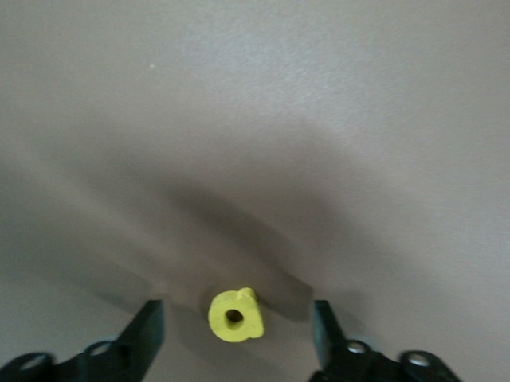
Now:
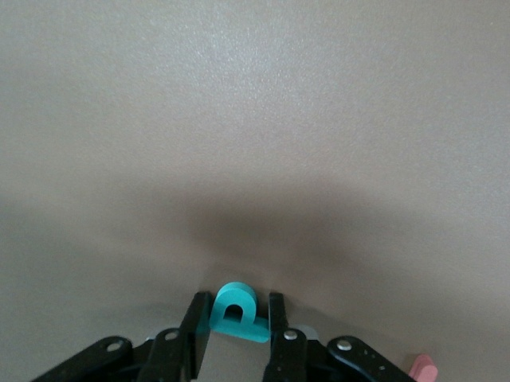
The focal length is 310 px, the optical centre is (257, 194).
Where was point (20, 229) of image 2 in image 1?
out of view
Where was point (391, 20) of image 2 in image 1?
out of view
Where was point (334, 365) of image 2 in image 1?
on the gripper
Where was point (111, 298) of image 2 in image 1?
out of view
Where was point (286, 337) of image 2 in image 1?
on the gripper
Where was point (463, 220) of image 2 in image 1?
out of view
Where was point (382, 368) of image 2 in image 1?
on the gripper
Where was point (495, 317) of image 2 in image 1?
out of view
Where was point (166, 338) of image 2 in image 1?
on the gripper
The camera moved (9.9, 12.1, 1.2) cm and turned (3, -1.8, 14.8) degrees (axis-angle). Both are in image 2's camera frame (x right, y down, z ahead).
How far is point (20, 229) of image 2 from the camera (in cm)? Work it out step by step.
Same point in image 1: out of view, so can't triangulate
Estimated depth ≈ 15.5 cm
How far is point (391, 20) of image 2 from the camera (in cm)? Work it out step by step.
Same point in image 1: out of view, so can't triangulate
Estimated depth ≈ 13.6 cm
